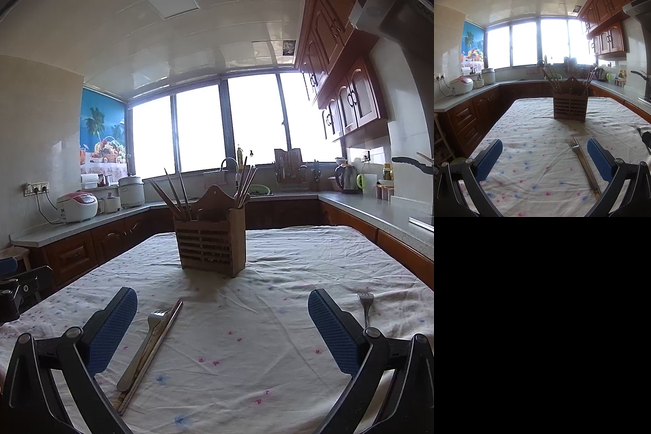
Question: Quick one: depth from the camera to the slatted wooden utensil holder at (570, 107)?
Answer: 42.0 cm

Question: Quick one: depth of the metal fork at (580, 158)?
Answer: 23.5 cm

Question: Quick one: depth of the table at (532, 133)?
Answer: 35.8 cm

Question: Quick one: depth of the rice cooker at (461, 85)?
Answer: 92.7 cm

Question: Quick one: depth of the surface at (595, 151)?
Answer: 8.7 cm

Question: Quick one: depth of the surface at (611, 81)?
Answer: 126.2 cm

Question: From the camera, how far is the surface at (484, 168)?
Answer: 6.6 cm

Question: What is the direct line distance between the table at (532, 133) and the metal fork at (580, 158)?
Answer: 18.6 cm

